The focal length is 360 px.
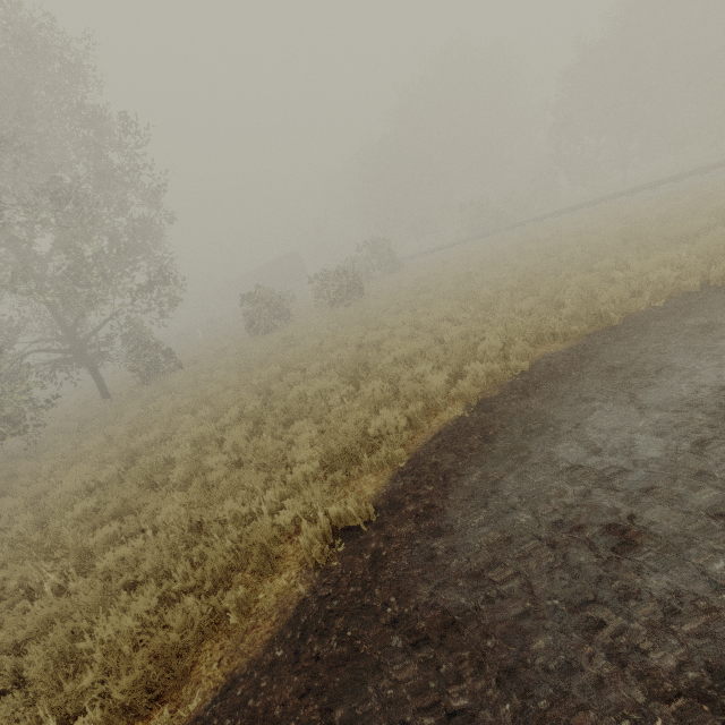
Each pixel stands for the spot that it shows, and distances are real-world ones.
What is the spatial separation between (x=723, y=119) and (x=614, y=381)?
1170 inches

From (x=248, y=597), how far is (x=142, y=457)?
6.67 metres

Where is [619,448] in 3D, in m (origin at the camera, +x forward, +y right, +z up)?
(4.48, 3.17, -1.06)

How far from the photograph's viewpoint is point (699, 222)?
1047 cm

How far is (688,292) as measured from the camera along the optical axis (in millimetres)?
7750

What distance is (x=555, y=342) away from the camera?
305 inches

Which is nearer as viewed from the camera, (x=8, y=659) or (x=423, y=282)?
(x=8, y=659)

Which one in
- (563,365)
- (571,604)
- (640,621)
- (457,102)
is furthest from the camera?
(457,102)

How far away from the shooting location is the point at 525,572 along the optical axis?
3436 millimetres

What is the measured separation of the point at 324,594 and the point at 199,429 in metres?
5.85

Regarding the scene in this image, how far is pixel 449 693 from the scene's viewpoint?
2.77 m

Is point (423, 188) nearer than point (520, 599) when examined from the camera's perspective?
No

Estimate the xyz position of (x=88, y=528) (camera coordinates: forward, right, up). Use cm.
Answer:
(663, -501, -304)

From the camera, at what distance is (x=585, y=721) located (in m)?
2.39

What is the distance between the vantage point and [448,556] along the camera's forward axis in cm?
387

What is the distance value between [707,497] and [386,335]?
879cm

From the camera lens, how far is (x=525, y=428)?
17.8ft

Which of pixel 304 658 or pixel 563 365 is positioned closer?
pixel 304 658

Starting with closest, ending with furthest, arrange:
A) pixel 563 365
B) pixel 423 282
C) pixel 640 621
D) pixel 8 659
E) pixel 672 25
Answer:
pixel 640 621
pixel 8 659
pixel 563 365
pixel 423 282
pixel 672 25

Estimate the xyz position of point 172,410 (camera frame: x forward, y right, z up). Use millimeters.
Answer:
(13117, -6866, -1742)

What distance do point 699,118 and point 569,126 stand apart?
837 cm
